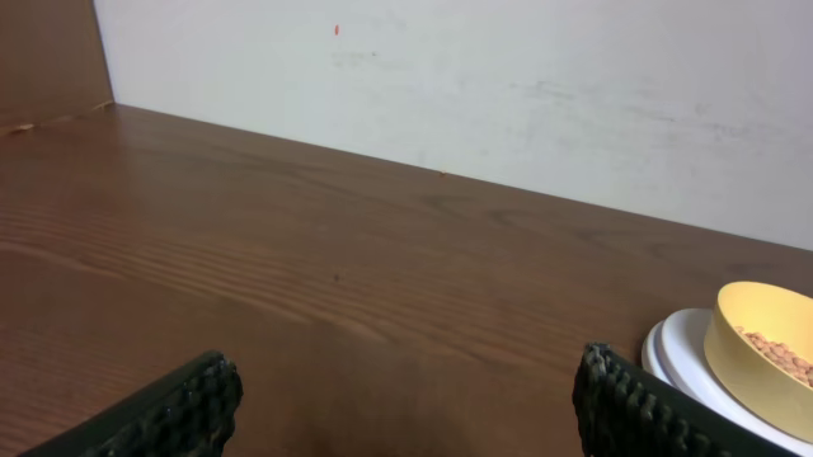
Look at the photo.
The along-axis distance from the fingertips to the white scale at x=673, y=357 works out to 16.5 centimeters.
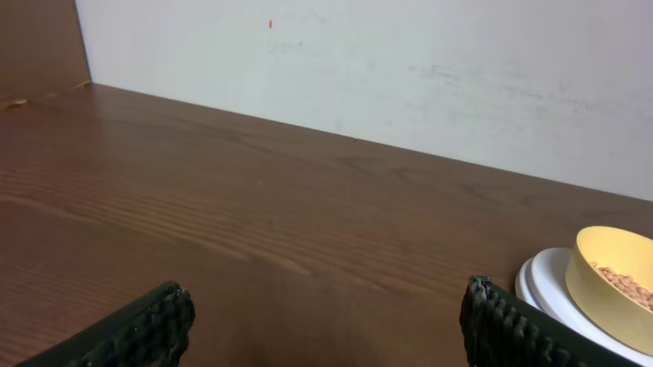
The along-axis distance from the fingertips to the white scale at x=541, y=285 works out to 16.6 centimeters.
